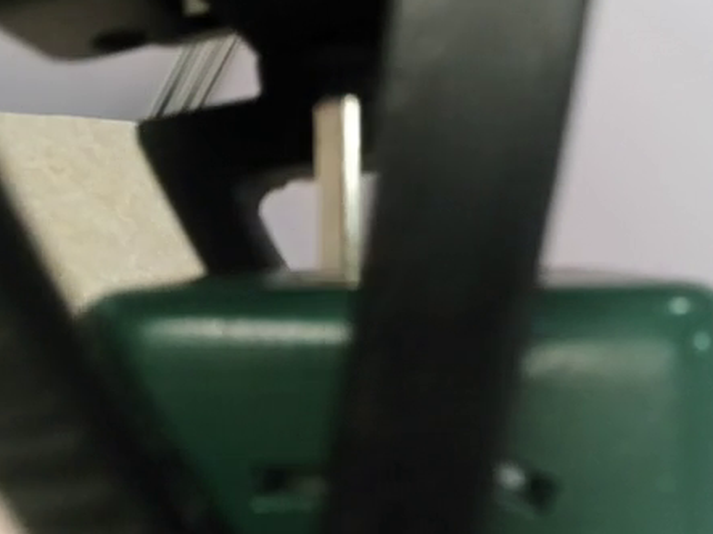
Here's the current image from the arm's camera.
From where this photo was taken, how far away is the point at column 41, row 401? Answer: 4.9 centimetres
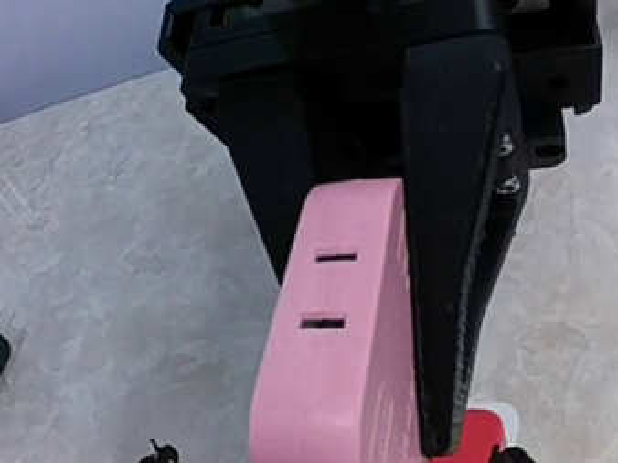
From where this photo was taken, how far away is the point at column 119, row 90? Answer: 57.0 centimetres
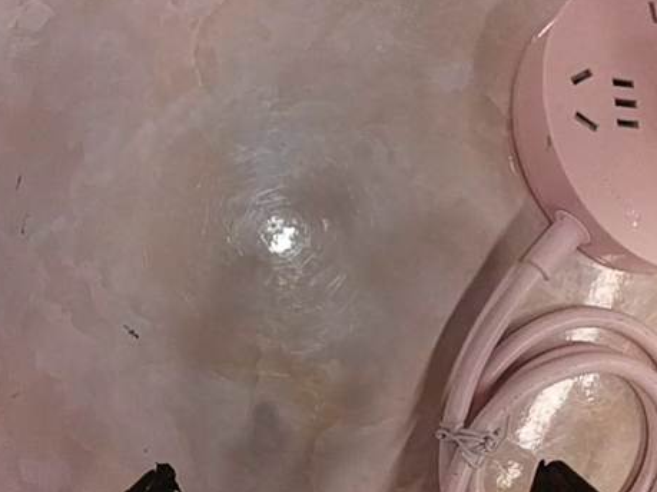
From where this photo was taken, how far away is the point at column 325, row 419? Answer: 15.8 centimetres
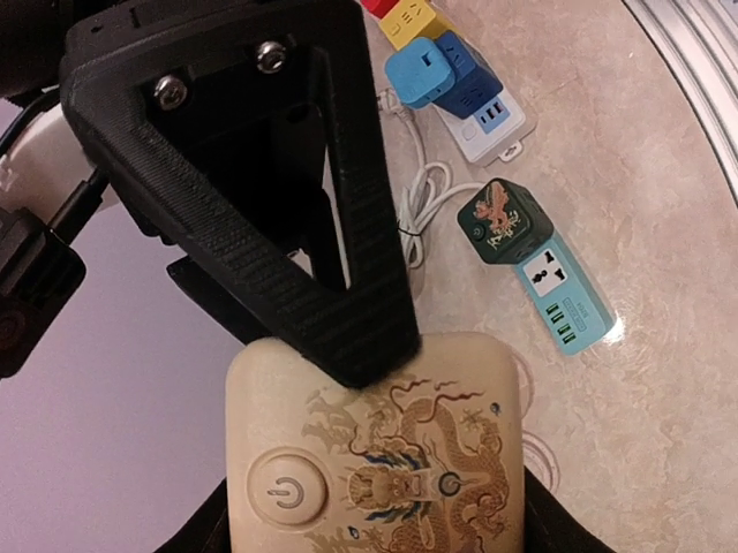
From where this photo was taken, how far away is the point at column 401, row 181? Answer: 50.5 centimetres
